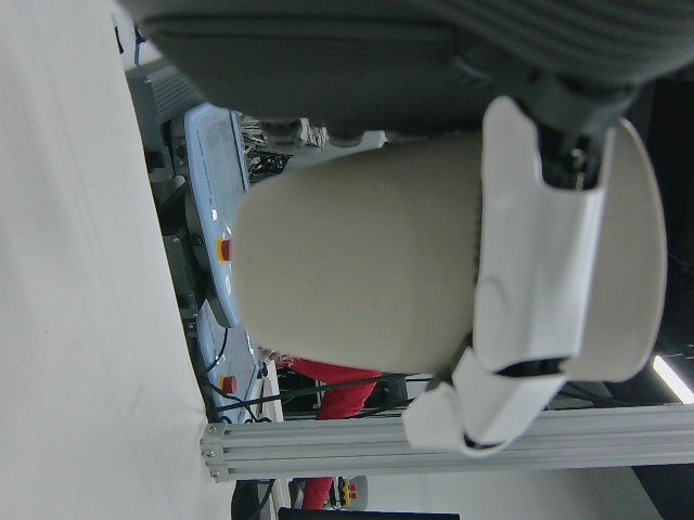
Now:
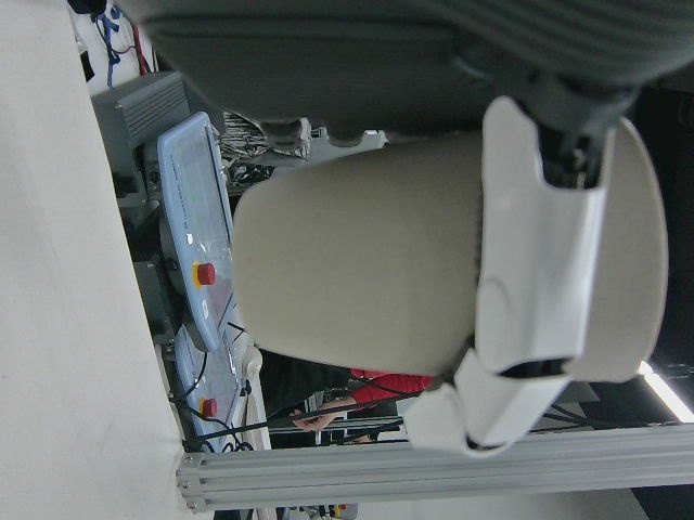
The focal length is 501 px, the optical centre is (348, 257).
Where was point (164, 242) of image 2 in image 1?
[189, 217]
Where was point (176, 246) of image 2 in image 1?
[201, 221]
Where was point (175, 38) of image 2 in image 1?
on the gripper
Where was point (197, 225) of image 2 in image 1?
[221, 202]
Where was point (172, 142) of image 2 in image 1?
[199, 119]
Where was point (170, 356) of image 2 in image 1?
[192, 333]
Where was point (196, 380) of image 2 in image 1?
[217, 358]
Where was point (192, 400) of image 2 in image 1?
[213, 376]
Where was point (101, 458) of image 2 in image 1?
[132, 419]
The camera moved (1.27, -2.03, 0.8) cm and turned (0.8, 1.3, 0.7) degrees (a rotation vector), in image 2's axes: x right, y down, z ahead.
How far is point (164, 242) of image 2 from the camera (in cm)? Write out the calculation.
Same point in image 1: (189, 217)
Lens distortion: small
Without the rotation = (189, 217) rotated by (-0.8, -1.3, -0.7) degrees = (176, 226)
Parallax in y = 226 - 242 = -16 px
Pixels from centre = 226 - 257 = -31 px
Depth = (focal length · move down - pixels from centre · move ahead) / parallax = (501 · (-2.03) - (-31) · 0.8) / (-16) = (-1017.03 - (-24.8)) / (-16) = -992.23 / (-16) = 62.0 cm
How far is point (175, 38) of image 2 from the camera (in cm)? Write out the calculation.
Same point in image 1: it moves with the camera, so can't triangulate
Depth by eye ≈ 7.7 cm
